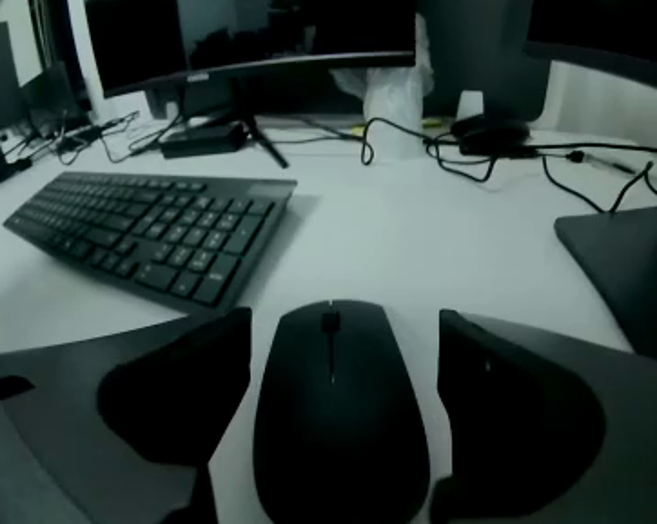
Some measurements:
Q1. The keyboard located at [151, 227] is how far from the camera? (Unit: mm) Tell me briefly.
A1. About 207 mm from the camera.

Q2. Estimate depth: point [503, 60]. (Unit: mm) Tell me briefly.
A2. The depth is 261 mm.

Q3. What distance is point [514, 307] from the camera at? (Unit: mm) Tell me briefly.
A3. Approximately 152 mm.

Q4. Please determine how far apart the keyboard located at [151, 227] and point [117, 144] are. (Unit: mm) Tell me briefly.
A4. My estimate is 467 mm.

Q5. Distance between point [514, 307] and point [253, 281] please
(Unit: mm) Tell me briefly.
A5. It comes to 167 mm.

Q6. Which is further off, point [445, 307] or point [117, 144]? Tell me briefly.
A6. The more distant is point [117, 144].

